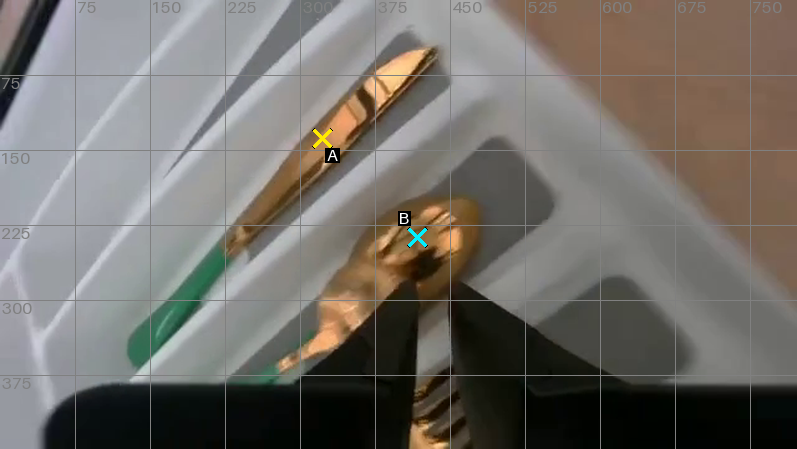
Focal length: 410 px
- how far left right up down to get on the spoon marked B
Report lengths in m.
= 0.005 left, 0.007 up
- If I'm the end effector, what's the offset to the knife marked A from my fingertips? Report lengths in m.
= 0.043 left, 0.034 up, 0.071 forward
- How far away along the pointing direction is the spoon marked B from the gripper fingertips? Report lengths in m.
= 0.029
